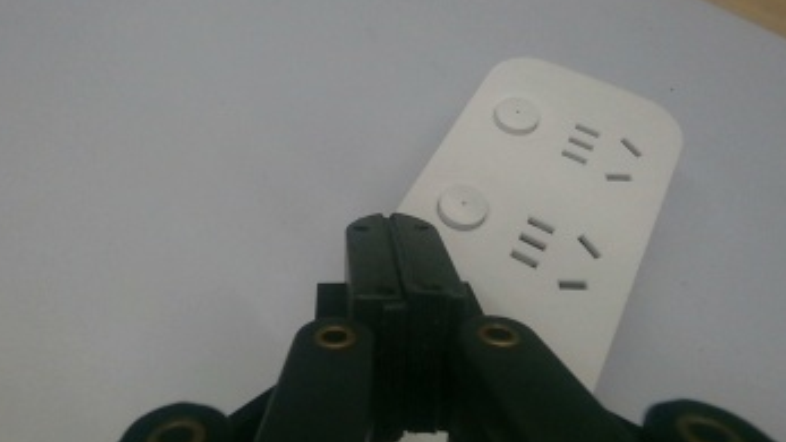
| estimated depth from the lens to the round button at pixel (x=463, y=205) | 0.14 m |
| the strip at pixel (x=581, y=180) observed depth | 0.15 m |
